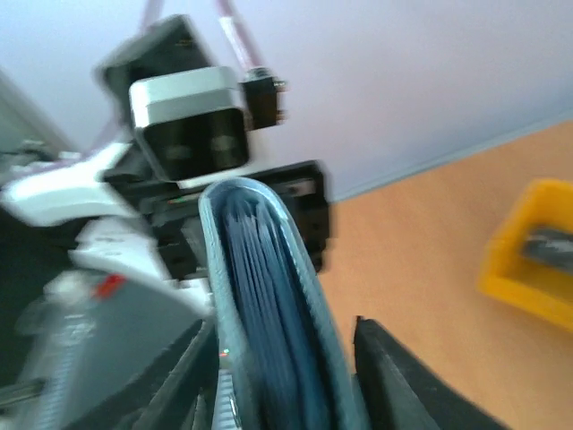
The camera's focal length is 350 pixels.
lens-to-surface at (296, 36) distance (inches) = 22.2
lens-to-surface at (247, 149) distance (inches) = 6.0
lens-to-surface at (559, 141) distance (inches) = 24.1
